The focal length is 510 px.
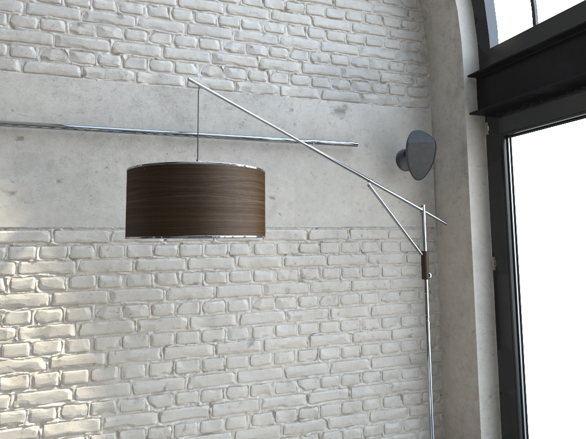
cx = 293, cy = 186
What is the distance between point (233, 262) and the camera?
2.82 meters

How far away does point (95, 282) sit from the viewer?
258cm

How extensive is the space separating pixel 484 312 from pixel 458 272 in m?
0.27

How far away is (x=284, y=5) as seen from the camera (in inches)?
122

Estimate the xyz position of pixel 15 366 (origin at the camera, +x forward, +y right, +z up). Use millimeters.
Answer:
(2415, -1325, -857)

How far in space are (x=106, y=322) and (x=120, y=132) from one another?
98cm

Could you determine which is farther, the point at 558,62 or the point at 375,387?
the point at 375,387

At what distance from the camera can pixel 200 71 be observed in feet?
9.44

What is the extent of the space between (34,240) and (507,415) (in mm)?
2709

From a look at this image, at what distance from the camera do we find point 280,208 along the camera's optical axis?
2.95m

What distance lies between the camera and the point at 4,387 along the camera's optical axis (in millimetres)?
2391

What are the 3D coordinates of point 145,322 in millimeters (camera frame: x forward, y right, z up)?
(2637, -767, -709)

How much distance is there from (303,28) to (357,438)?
2478 millimetres

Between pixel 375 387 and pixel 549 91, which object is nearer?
pixel 549 91

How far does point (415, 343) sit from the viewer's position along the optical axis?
3.16m

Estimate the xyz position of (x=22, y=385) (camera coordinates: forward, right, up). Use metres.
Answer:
(2.42, -1.29, -0.95)

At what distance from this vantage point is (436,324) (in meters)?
3.22

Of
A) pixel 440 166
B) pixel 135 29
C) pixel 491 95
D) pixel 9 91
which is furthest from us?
pixel 440 166

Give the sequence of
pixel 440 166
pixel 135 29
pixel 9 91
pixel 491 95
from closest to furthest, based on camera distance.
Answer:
pixel 9 91 → pixel 135 29 → pixel 491 95 → pixel 440 166

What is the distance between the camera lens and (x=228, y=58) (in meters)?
2.94

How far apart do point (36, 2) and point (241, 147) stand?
4.25ft

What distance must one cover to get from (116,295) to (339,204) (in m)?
1.36

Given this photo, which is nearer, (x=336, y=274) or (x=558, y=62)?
(x=558, y=62)
